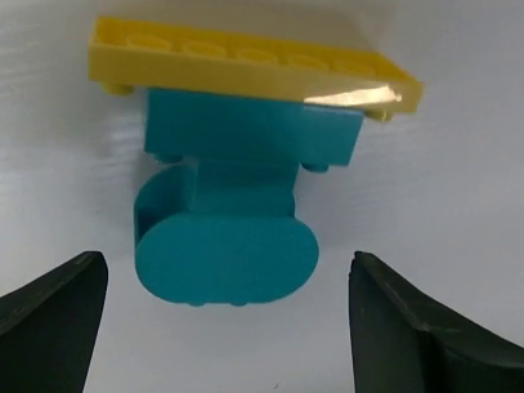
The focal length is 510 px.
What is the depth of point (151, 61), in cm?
13.0
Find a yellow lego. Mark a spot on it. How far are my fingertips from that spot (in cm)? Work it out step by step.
Where the fingertips would meet: at (211, 266), depth ≈ 14.9 cm
Yellow lego: at (133, 53), depth ≈ 12.8 cm
Forward = object depth - fingertip depth = 12.8 - 14.9 = -2.1 cm
Right of the fingertips ≈ -1.9 cm
Down from the fingertips ≈ -5.6 cm
Straight-line distance = sqrt(forward^2 + right^2 + down^2) = sqrt((-2.1)^2 + (-1.9)^2 + (-5.6)^2) = 6.3 cm
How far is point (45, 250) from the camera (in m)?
0.193
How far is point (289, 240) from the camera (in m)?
0.170
